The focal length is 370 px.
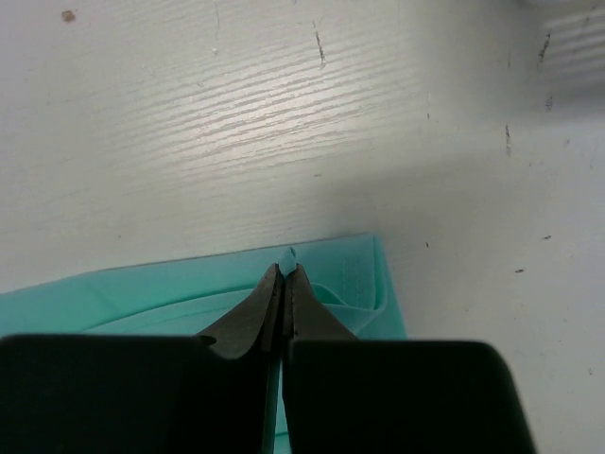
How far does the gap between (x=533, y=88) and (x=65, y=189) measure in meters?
0.247

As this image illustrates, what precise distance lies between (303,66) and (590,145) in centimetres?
14.7

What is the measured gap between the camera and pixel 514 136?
18.3 centimetres

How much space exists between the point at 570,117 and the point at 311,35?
13.3 cm

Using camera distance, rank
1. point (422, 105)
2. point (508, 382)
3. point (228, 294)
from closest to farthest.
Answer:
point (508, 382)
point (422, 105)
point (228, 294)

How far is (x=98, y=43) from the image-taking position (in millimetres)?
185

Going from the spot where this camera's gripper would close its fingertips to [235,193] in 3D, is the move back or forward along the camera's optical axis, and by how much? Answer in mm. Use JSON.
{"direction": "forward", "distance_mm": 47}

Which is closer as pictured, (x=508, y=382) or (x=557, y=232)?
(x=508, y=382)

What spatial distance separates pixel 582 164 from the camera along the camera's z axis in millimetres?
183

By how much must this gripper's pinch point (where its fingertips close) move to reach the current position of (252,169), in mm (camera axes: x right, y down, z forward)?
(-20, -49, 44)

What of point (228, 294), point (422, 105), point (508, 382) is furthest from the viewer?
point (228, 294)

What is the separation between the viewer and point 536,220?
190 mm

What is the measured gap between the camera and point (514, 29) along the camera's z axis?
17.3cm

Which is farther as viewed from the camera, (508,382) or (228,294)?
(228,294)

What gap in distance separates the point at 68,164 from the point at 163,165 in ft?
0.173

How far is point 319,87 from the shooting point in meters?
0.183

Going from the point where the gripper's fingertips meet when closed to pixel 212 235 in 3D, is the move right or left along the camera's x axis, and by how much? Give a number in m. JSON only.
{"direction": "left", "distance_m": 0.043}

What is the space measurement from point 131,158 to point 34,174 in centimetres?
5.7

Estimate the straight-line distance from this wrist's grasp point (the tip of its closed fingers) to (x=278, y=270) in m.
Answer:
0.014

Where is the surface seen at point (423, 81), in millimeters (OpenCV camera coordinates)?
(59, -74, 180)

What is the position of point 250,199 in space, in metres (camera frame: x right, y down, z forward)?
(-0.028, -0.018, 0.196)

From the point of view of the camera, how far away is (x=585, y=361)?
0.669 ft

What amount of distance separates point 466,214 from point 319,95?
3.83 inches

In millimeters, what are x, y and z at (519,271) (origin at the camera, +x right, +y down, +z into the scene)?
(116, 21, 196)

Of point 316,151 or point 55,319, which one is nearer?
point 316,151

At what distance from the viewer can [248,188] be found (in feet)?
0.641

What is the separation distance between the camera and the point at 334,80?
18.2 cm
